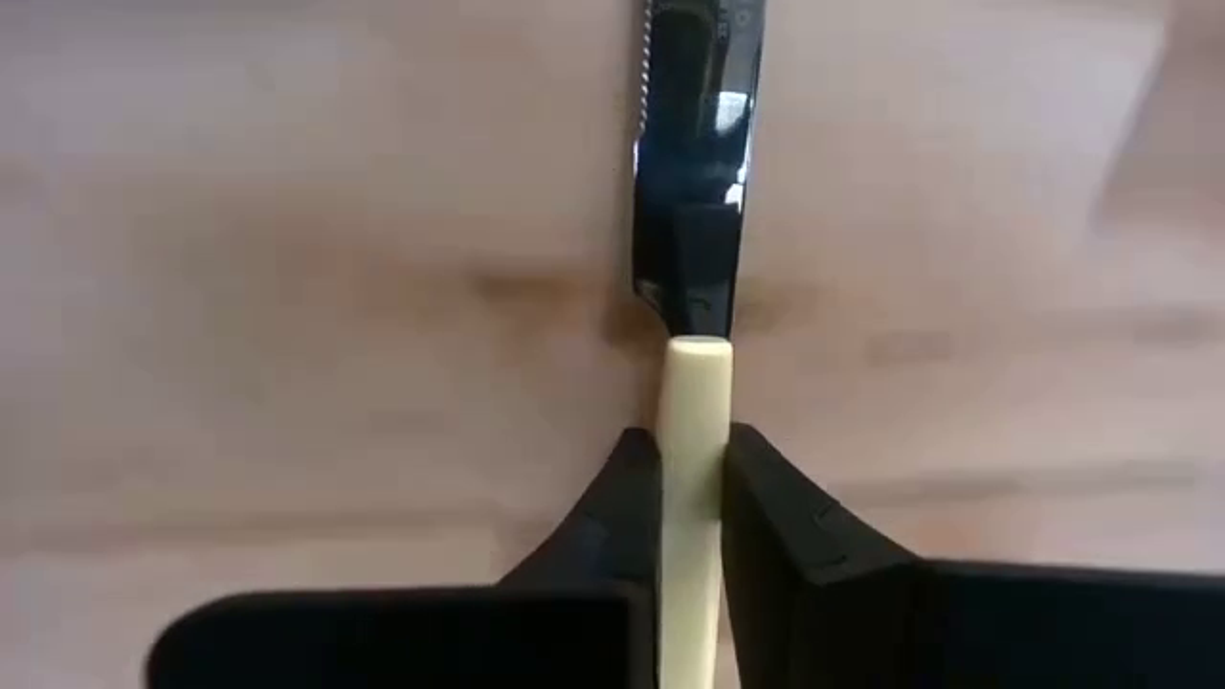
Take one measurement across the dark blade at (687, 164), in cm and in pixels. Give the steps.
Real size: about 1.7 cm
Opposite edges: (635, 160), (748, 170)
Apparent size = sqrt((748 - 635)^2 + (170 - 160)^2) = 113 px
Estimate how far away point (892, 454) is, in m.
0.128
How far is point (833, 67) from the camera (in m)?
0.092
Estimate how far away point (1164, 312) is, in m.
0.127
